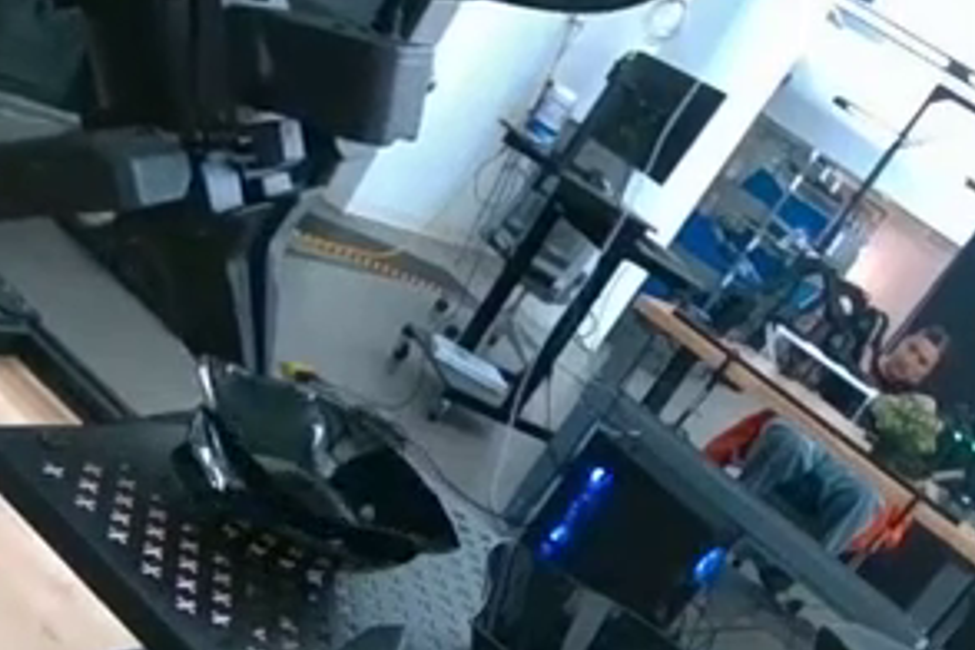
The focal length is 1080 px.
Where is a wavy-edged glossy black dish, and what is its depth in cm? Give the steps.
Pixel: (296, 465)
Edges: (196, 418), (452, 527)
Size in pixels = √((452 − 196)² + (527 − 418)²) = 278 px
True size ≈ 9.8 cm
Depth = focal length × true size / size in pixels = 1080 × 9.8 / 278 = 38.1 cm
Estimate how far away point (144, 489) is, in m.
0.350
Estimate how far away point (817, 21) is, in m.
4.735
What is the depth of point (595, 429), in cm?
314.1
